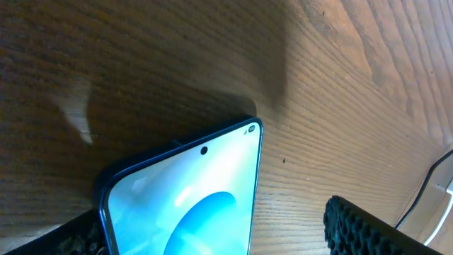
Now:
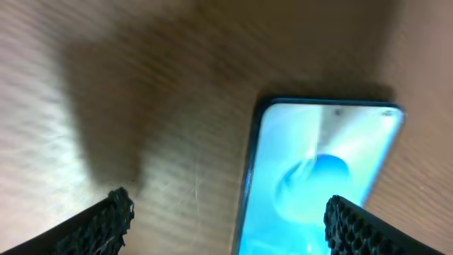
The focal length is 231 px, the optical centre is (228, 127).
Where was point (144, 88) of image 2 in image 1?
out of view
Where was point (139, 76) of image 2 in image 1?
out of view
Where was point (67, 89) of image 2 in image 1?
out of view
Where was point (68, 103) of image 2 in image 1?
out of view
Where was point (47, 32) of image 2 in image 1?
out of view
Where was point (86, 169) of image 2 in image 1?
out of view
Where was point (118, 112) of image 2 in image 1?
out of view
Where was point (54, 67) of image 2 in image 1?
out of view
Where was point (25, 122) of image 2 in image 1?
out of view
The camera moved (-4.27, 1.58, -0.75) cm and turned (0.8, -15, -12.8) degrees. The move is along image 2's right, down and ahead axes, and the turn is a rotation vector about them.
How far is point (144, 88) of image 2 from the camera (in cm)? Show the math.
In image 1: out of view, so can't triangulate
Depth by eye ≈ 8.7 cm
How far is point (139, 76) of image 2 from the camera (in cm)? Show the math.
In image 1: out of view, so can't triangulate
Depth by eye ≈ 8.5 cm
